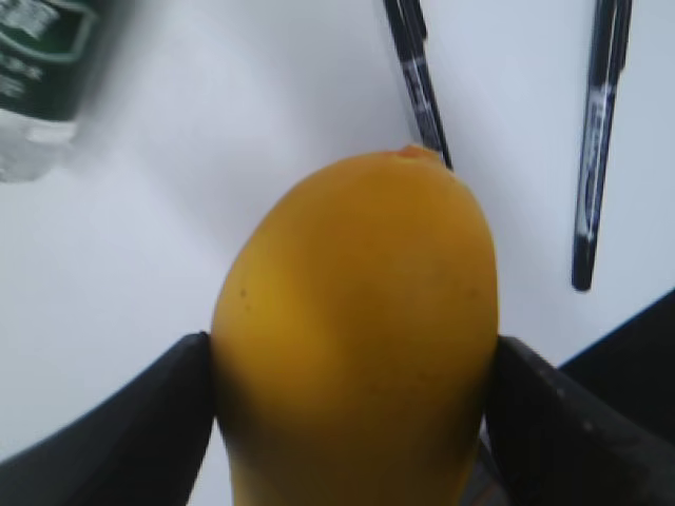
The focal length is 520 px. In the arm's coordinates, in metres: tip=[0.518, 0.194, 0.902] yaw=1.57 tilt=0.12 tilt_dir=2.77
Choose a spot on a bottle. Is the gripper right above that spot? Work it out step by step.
Bottle: pixel (50, 37)
Going straight down, the gripper lands at: (349, 388)
Offset right in the image ≈ -0.088 m
Offset up in the image ≈ 0.082 m
Image right, in the arm's axes = (cos(yaw), sin(yaw)) = (cos(1.57), sin(1.57)) = (0.001, 1.000)
Image up, in the arm's axes = (-sin(yaw), cos(yaw)) = (-1.000, 0.001)
Move = offset right × image right + offset up × image up = -0.088 × (0.001, 1.000) + 0.082 × (-1.000, 0.001) = (-0.082, -0.088) m
Goal = tip + move = (0.518, 0.194) + (-0.082, -0.088) = (0.436, 0.106) m
Length of the move = √((-0.082)² + (-0.088)²) = 0.120 m
Lined up (within 0.02 m)? 0.120 ≥ 0.02, so no
